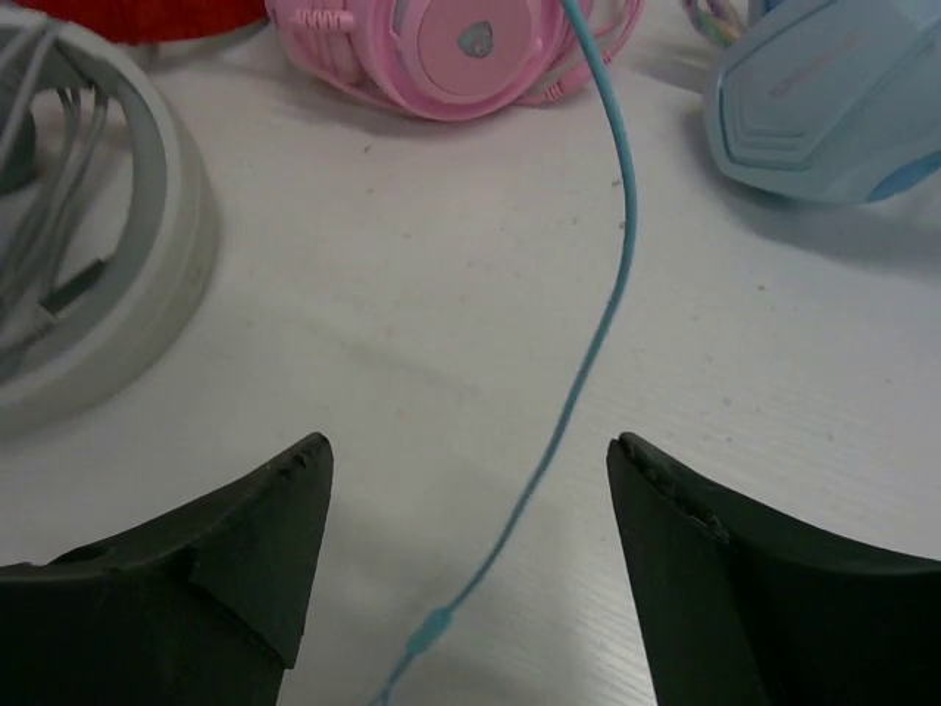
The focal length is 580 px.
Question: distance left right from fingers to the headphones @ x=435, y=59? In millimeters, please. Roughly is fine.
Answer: left 15mm

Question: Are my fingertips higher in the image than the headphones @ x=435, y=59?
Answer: no

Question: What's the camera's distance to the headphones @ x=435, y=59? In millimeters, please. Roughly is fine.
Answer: 258mm

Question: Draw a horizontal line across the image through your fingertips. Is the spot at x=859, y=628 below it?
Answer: yes

